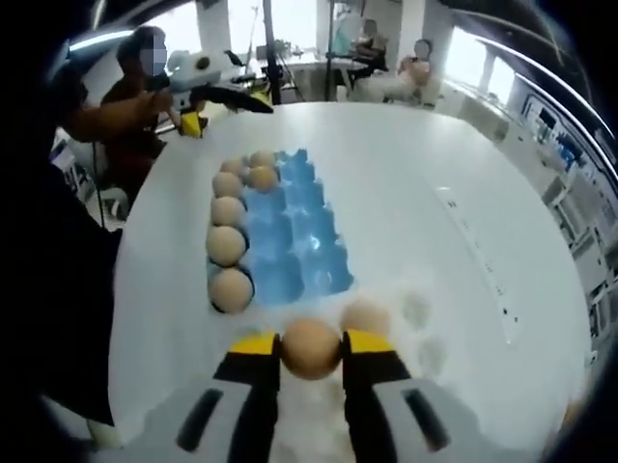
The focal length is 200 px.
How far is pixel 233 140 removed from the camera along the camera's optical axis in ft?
1.30

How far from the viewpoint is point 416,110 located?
0.58 metres

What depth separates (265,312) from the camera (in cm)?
16.7

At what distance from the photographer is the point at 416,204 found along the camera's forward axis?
0.940 ft

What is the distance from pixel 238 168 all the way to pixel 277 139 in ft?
0.55

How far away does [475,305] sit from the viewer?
191 mm

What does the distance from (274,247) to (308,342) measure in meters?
0.13

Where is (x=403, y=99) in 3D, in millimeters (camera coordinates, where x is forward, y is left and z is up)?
(1537, -917, 1387)

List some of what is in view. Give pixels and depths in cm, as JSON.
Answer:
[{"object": "white tray", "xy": [417, 319], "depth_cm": 16.2}, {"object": "blue egg tray", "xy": [294, 246], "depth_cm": 20.0}, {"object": "brown egg", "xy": [311, 354], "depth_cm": 9.1}]

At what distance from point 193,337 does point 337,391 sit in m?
0.15

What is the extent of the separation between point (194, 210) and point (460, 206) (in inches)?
17.45

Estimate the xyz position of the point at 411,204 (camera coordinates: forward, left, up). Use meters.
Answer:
(0.285, -0.155, 0.051)

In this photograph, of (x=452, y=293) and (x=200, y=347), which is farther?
(x=452, y=293)

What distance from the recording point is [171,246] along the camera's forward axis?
23.3 cm

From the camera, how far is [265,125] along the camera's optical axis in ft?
1.44

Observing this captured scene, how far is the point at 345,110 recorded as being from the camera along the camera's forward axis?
50.4 centimetres

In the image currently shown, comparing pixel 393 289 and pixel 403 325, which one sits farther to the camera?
pixel 393 289

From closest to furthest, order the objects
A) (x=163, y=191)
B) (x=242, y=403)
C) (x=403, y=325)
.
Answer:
(x=242, y=403) → (x=403, y=325) → (x=163, y=191)
